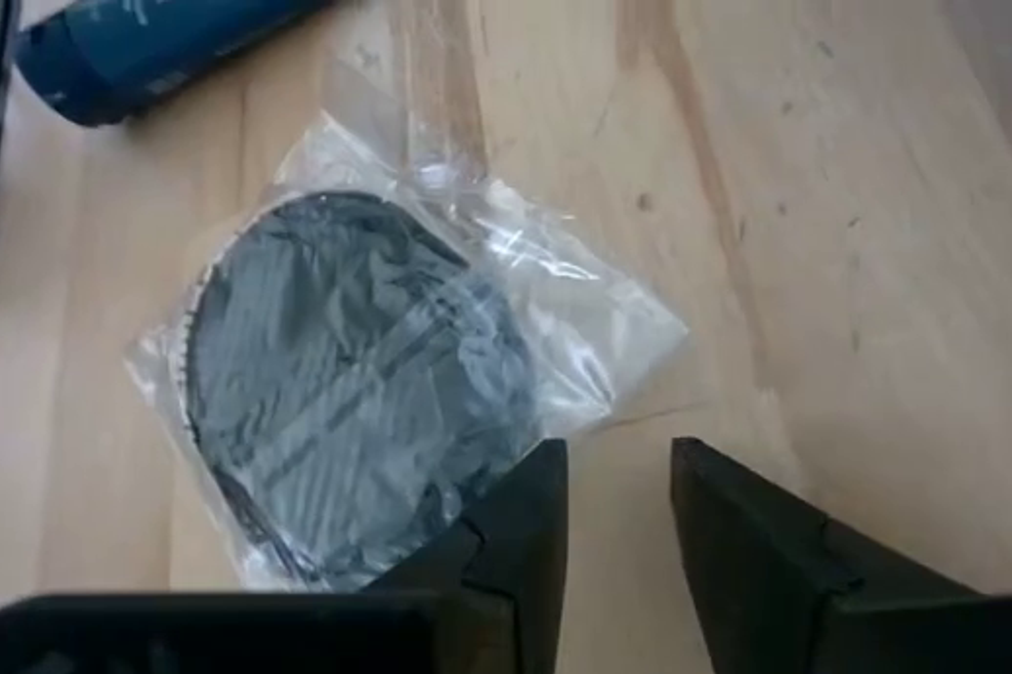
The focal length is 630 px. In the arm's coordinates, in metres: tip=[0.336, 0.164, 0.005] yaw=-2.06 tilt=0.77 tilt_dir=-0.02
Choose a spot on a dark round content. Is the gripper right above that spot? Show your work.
Dark round content: at (356, 391)
Where the gripper would land: (627, 466)
Error right in the image ≈ -0.056 m
Error up in the image ≈ 0.018 m
Image right, in the arm's axes = (cos(yaw), sin(yaw)) = (cos(-2.06), sin(-2.06)) = (-0.470, -0.883)
Image up, in the arm's axes = (-sin(yaw), cos(yaw)) = (0.883, -0.470)
Move = error right · image right + error up · image up = -0.056 · (-0.470, -0.883) + 0.018 · (0.883, -0.470) = (0.042, 0.041) m
New position = tip + move = (0.336, 0.164) + (0.042, 0.041) = (0.378, 0.205) m
Length of the move = √(0.042² + 0.041²) = 0.059 m
Lined up (within 0.02 m)? 0.059 ≥ 0.02, so no
